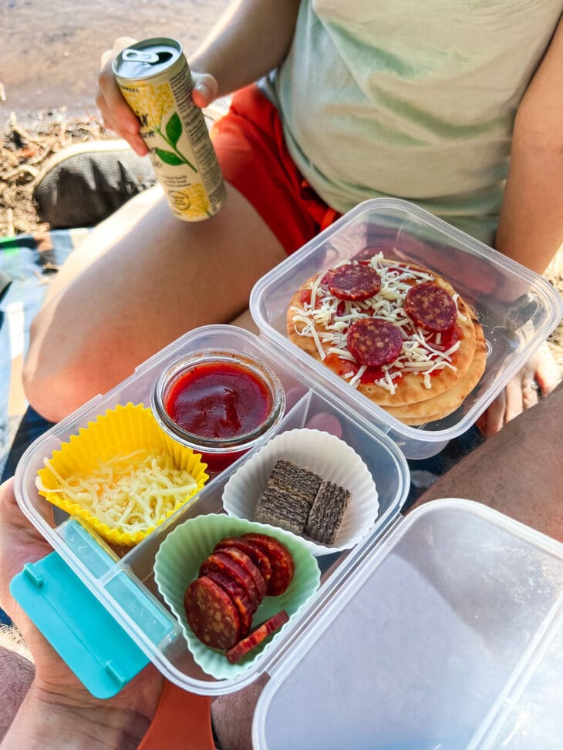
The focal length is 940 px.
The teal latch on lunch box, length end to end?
6.3 centimetres
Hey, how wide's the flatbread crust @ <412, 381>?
10.0 centimetres
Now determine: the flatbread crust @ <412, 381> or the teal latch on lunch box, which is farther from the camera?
the flatbread crust
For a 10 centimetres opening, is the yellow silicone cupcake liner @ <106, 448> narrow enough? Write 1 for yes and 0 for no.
1
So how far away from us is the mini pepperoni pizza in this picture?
47.3 centimetres
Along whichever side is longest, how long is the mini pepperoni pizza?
10.3 centimetres
